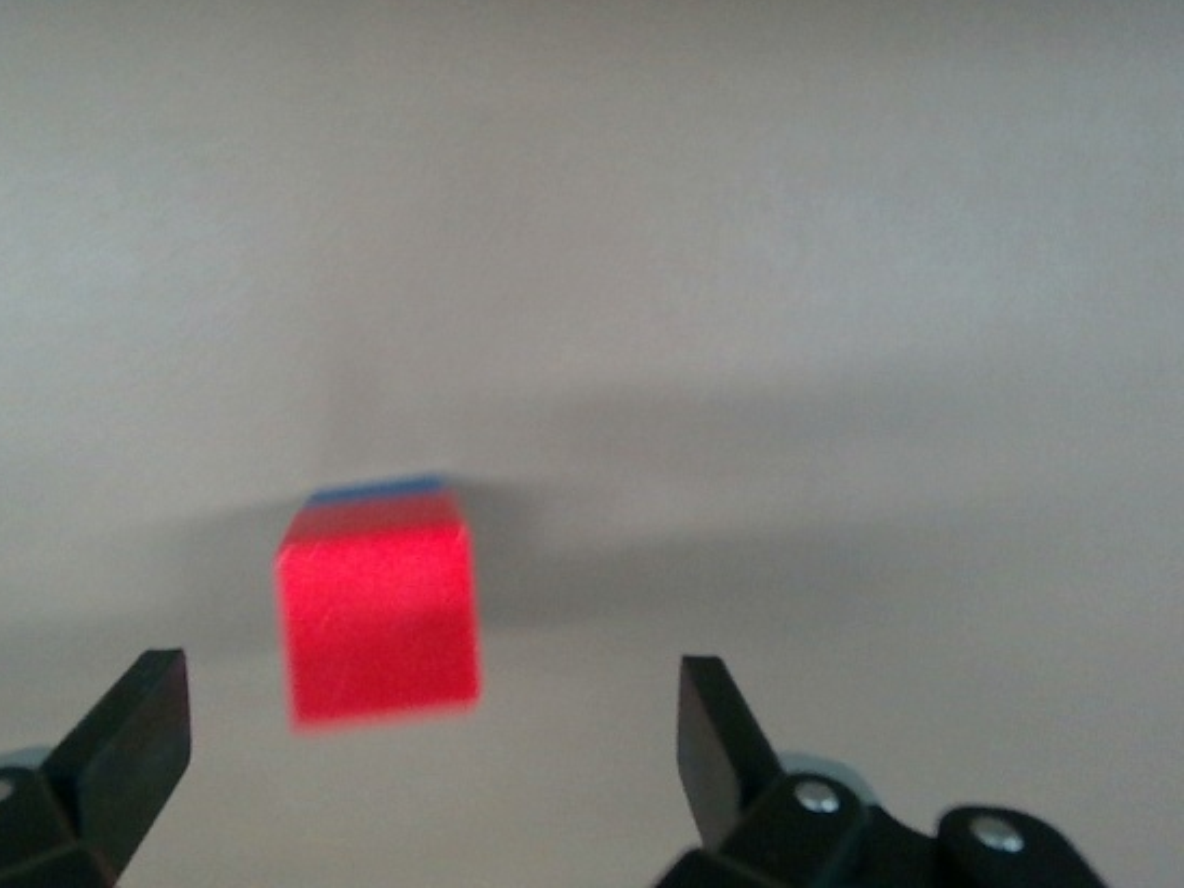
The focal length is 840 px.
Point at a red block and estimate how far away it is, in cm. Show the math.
Location: (374, 569)
Edge pixels: (281, 614), (472, 592)
Size in pixels = sqrt((472 - 281)**2 + (614 - 592)**2) = 192 px
Real size ~ 5.1 cm
Depth = focal length * real size / size in pixels = 840 * 5.1 / 192 = 22.3 cm
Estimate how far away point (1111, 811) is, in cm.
35.1
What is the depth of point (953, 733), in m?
0.342
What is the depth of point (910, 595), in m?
0.337
